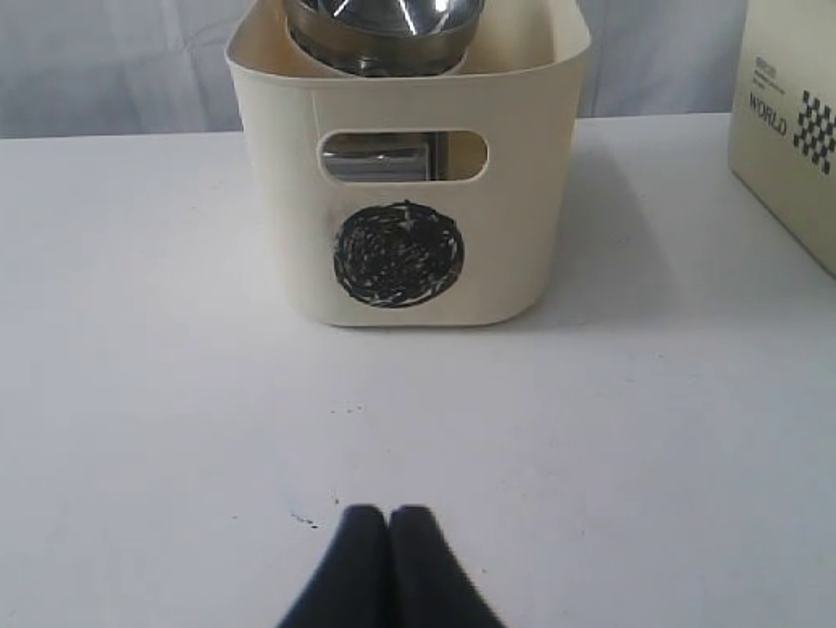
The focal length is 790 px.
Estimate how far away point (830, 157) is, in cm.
44.6
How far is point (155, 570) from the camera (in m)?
0.311
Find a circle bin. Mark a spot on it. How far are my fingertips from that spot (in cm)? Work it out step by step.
Where the fingertips would meet: pixel (387, 563), depth ≈ 12.0 cm
Circle bin: pixel (452, 251), depth ≈ 40.5 cm
Ahead = object depth − fingertip depth = 40.5 − 12.0 = 28.5 cm
Right of the fingertips ≈ 3.7 cm
Down from the fingertips ≈ -8.3 cm
Total distance = √(ahead² + right² + down²) = √(28.5² + 3.7² + (-8.3)²) = 29.9 cm
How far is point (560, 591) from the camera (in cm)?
29.6
